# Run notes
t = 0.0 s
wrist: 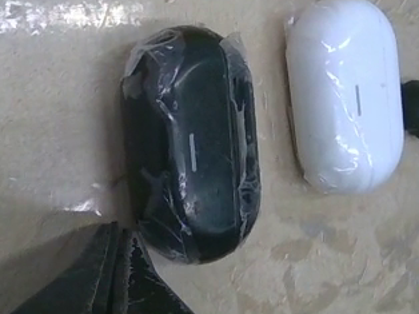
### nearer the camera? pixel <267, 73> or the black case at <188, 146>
black case at <188, 146>

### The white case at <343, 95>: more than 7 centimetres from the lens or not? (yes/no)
Yes

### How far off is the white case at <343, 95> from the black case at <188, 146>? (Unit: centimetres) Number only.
6.5

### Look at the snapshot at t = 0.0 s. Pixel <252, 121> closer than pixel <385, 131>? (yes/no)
Yes

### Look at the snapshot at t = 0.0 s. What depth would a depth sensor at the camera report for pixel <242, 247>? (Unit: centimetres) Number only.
17.9

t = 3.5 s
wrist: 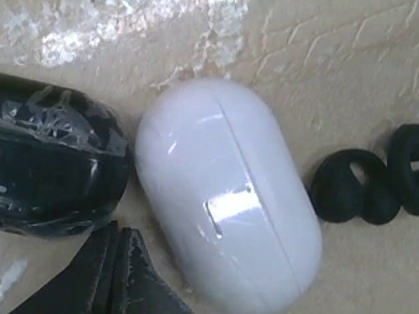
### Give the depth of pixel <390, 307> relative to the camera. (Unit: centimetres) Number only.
17.3

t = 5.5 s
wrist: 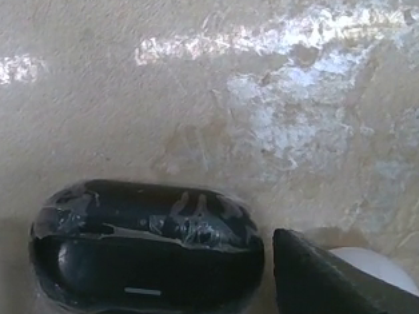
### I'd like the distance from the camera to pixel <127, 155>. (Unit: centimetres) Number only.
16.1

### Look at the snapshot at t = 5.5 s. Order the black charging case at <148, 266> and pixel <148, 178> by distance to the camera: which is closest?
black charging case at <148, 266>

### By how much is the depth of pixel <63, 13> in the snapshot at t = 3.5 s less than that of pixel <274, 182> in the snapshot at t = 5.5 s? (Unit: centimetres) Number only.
2.2

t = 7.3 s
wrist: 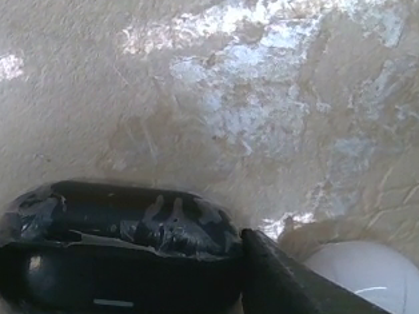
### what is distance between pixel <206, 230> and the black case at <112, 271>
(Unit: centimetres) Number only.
2.5

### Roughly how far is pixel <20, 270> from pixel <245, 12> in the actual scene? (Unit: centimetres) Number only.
9.2

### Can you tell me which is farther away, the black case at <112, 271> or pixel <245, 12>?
pixel <245, 12>

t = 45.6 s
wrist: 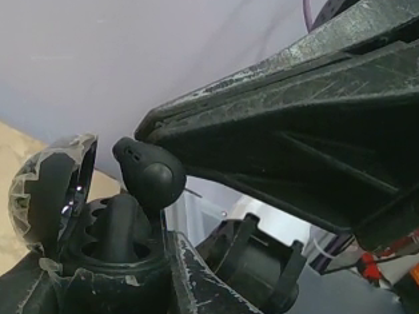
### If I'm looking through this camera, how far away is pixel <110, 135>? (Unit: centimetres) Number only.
73.0

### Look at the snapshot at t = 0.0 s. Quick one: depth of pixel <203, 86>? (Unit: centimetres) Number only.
13.6

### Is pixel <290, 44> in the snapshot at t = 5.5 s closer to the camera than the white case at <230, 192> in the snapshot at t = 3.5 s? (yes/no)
No

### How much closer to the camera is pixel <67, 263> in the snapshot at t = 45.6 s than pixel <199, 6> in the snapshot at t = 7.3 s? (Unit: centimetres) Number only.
4.0

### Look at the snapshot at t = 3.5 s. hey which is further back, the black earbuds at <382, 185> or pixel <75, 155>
black earbuds at <382, 185>

